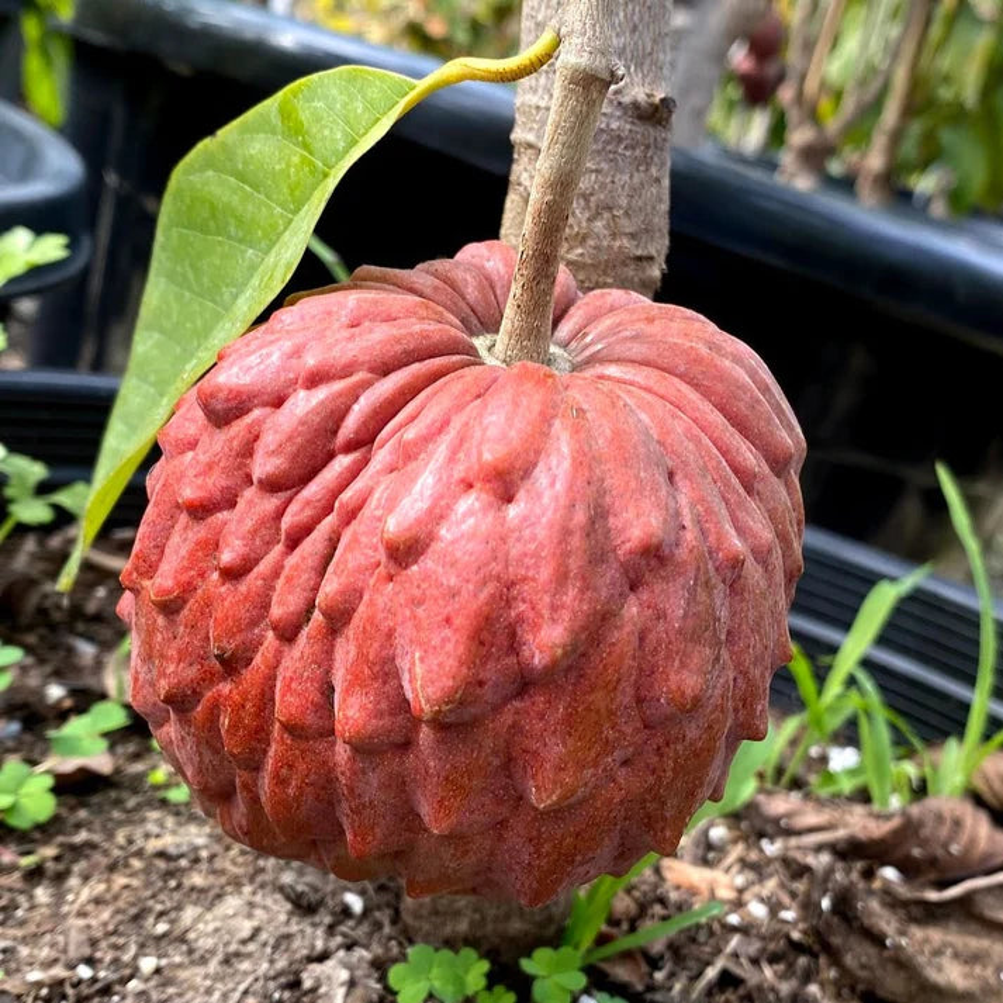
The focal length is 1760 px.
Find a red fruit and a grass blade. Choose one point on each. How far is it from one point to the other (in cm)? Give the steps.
Red fruit: pixel (464, 581), depth: about 26.4 cm
Grass blade: pixel (985, 621), depth: about 44.3 cm
Difference across the image: about 12.9 cm
Depth difference = 44.3 - 26.4 = 17.9 cm
Total distance = sqrt(difference across the image^2 + depth difference^2) = sqrt(12.9^2 + 17.9^2) = 22.1 cm
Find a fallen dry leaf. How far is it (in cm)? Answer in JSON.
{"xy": [82, 770], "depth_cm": 38.9}
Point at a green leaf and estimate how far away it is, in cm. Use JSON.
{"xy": [245, 239], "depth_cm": 30.9}
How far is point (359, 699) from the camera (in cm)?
26.9
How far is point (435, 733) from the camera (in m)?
0.269
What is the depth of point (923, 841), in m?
0.407
